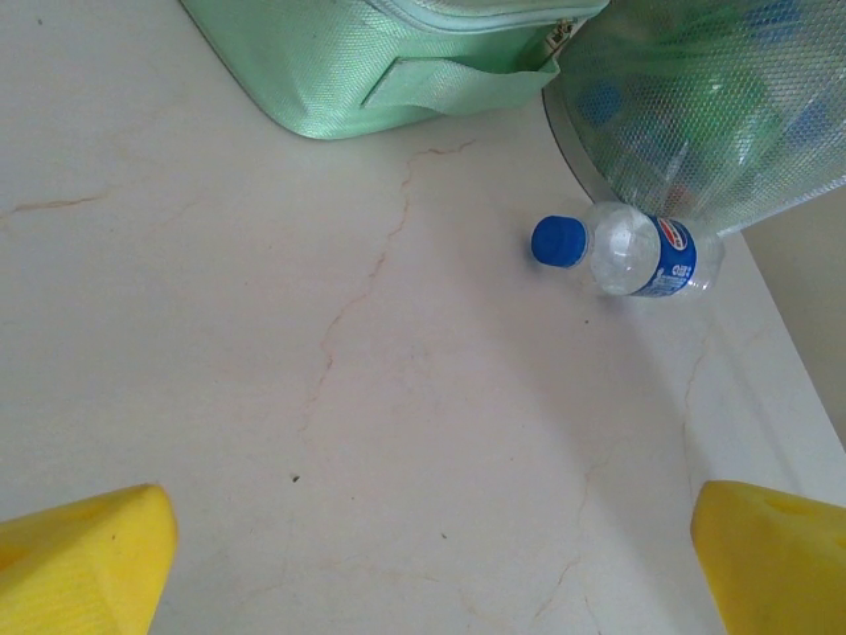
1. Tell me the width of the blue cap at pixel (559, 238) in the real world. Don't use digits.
Three centimetres
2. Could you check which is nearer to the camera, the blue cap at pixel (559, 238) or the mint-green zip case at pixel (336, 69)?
The mint-green zip case
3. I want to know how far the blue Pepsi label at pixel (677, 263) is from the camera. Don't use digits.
Thirty-four centimetres
